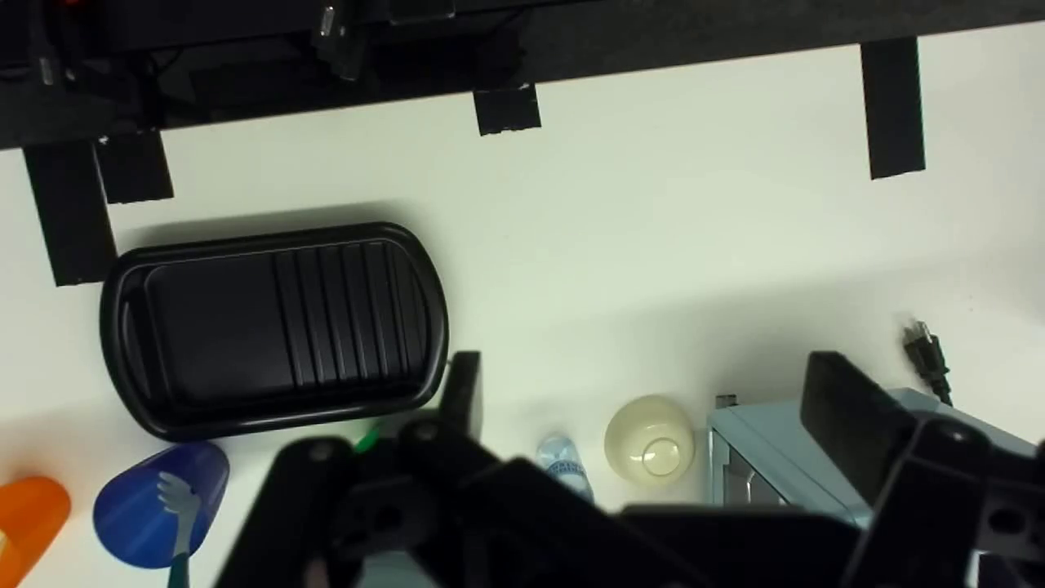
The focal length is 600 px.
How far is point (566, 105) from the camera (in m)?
0.48
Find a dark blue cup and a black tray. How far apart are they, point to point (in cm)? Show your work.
Dark blue cup: pixel (135, 518), depth ≈ 45.7 cm
Black tray: pixel (273, 327), depth ≈ 48.6 cm
Offset across the image ≈ 17.2 cm
Depth offset = 48.6 − 45.7 = 2.9 cm
Straight-line distance = √(offset across the image² + depth offset²) = √(17.2² + 2.9²) = 17.4 cm
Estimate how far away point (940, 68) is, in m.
0.51
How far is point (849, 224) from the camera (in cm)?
52.2
